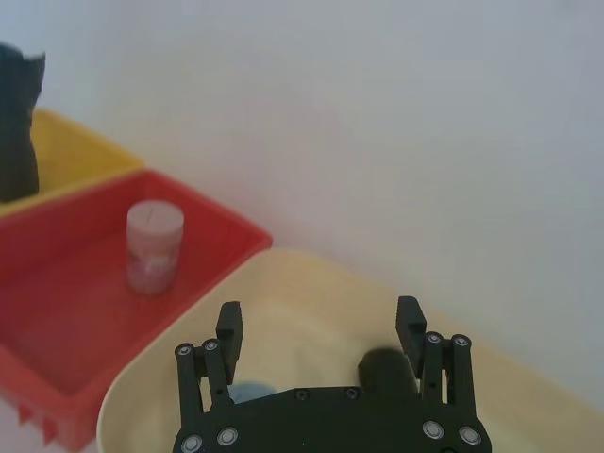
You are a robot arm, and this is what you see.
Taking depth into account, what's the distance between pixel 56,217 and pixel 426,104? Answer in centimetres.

34.3

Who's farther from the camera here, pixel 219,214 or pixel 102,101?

pixel 102,101

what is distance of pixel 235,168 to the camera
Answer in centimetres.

45.4

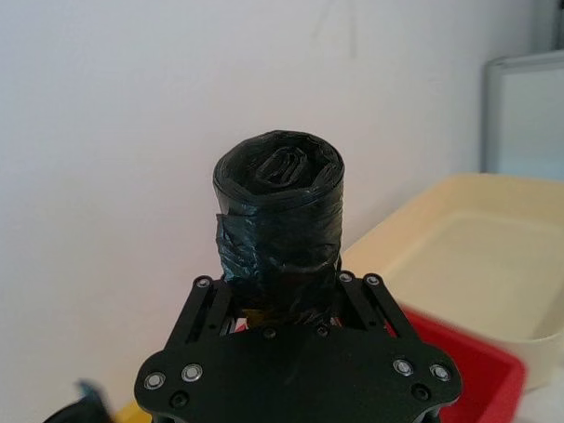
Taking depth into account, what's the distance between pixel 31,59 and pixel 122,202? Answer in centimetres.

13.1

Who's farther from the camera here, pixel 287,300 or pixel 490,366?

pixel 490,366

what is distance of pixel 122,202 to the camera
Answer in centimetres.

33.8

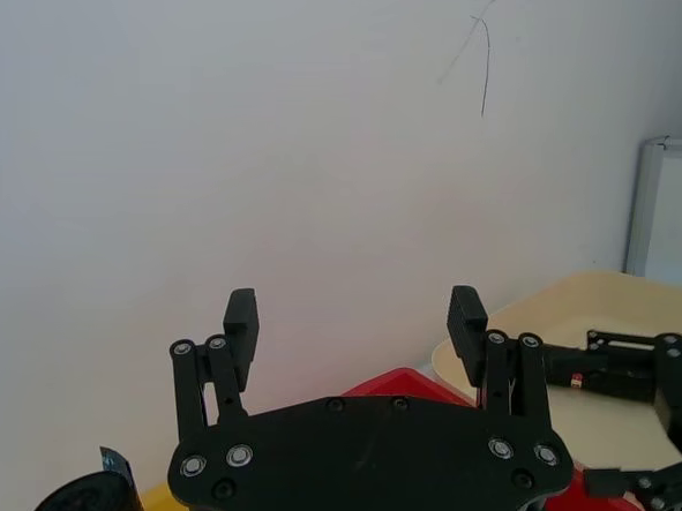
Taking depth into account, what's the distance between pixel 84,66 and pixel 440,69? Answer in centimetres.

32.2

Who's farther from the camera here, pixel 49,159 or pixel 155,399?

pixel 155,399

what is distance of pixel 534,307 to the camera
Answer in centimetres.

62.8

